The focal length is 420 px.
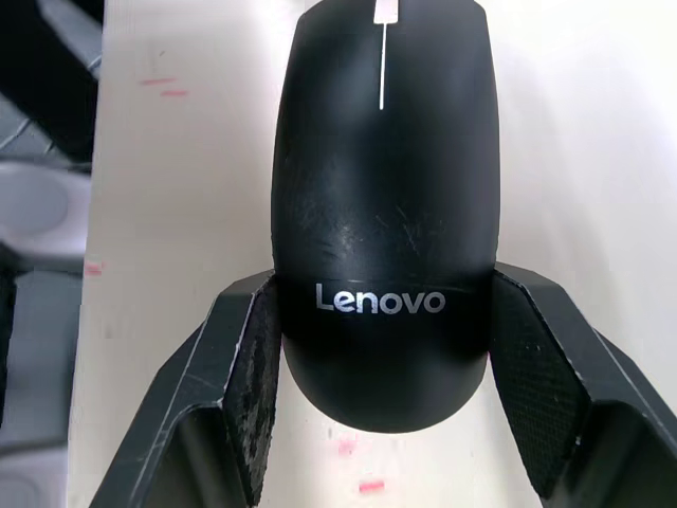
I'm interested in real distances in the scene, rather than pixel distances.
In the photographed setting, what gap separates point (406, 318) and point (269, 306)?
0.03m

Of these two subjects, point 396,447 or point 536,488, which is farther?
point 396,447

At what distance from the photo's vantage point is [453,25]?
0.290 feet

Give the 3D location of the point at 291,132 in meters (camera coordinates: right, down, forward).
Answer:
(-0.010, -0.026, 0.089)

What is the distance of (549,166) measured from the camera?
0.22m

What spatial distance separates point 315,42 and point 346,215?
41mm

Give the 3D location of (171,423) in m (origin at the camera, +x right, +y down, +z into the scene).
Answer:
(-0.022, 0.022, 0.054)

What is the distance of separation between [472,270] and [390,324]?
0.066 ft

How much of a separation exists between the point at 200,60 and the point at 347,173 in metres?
0.21

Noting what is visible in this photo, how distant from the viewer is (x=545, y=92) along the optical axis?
231 mm

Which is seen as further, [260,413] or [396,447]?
[396,447]

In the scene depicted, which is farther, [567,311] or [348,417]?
[348,417]

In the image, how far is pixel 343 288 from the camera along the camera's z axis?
0.08 metres

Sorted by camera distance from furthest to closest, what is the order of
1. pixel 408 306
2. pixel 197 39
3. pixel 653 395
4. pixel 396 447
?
pixel 197 39
pixel 396 447
pixel 408 306
pixel 653 395

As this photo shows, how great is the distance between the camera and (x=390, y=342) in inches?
3.12

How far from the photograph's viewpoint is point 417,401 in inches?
3.28

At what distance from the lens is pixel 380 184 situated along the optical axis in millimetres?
80

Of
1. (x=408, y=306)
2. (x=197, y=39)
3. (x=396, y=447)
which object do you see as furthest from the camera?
(x=197, y=39)

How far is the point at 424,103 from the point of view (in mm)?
83

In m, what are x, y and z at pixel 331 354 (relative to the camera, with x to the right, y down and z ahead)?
(-0.001, 0.020, 0.082)

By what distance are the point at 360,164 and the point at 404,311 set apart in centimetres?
3.0

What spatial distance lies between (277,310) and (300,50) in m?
0.06

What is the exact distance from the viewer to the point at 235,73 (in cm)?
23.9
